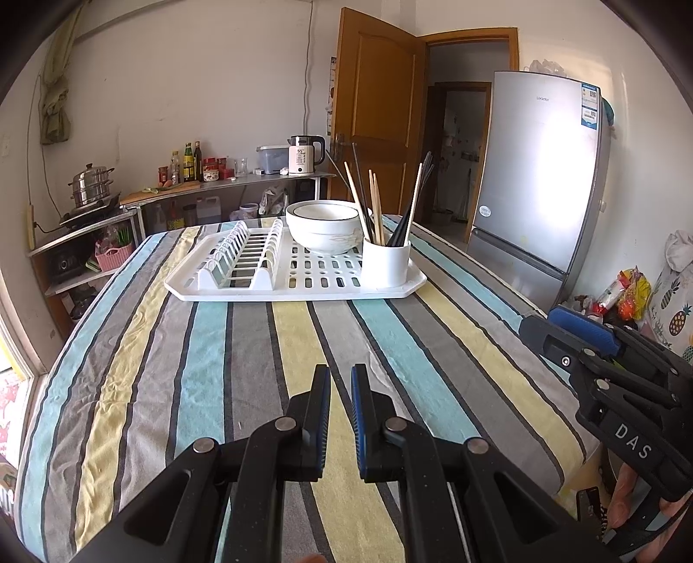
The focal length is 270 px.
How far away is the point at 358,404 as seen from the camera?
9.0 centimetres

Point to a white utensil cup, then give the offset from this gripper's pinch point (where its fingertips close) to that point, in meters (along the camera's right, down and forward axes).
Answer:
(385, 268), offset (0.058, -0.082, 0.228)

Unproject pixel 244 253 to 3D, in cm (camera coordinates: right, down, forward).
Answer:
(-17.9, -8.9, 45.4)

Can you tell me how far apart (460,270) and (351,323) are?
0.276 meters

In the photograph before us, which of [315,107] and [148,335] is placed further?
[315,107]

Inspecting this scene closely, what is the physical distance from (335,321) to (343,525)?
0.733ft

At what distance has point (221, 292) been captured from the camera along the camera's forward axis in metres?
0.328

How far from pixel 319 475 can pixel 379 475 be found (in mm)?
18

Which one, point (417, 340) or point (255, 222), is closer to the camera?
point (417, 340)

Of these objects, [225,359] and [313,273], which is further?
[313,273]

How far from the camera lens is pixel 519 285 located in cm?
92.6

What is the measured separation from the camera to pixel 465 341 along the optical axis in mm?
298

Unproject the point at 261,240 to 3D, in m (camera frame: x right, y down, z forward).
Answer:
(-0.167, -0.128, 0.513)

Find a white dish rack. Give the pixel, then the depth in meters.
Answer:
(242,288), 0.345 meters

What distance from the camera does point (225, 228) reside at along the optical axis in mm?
589

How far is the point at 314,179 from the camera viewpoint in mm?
1443

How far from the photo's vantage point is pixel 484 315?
0.351m

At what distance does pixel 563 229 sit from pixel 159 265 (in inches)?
47.45

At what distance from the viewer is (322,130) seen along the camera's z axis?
1665 mm
